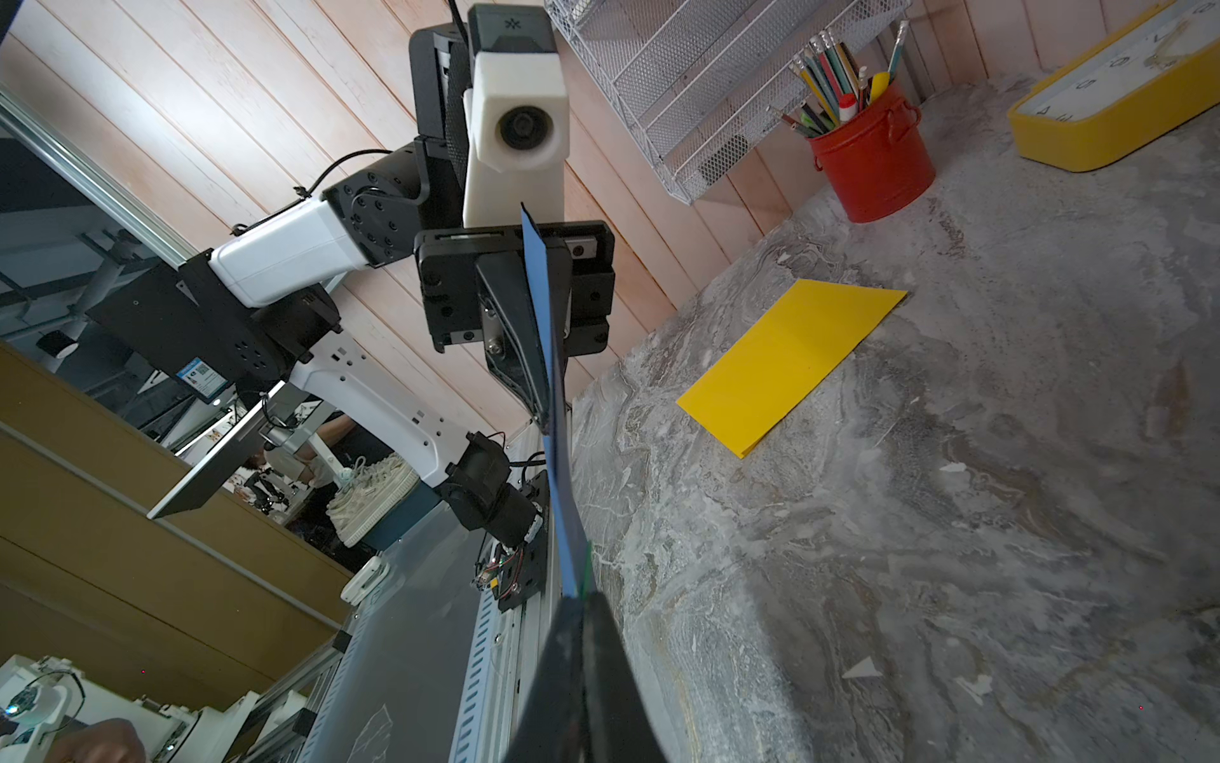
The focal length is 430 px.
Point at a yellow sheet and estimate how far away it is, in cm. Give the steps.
Location: (823, 316)
Endpoints: (709, 430), (855, 286)
Span in pixels = √((855 - 709)² + (430 - 286)²) = 205 px
Actual span ≈ 20.8 cm
Distance = focal length × actual span / span in pixels = 430 × 20.8 / 205 = 43.6 cm
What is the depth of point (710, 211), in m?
0.688
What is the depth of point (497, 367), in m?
0.213
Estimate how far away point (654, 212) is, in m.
0.687
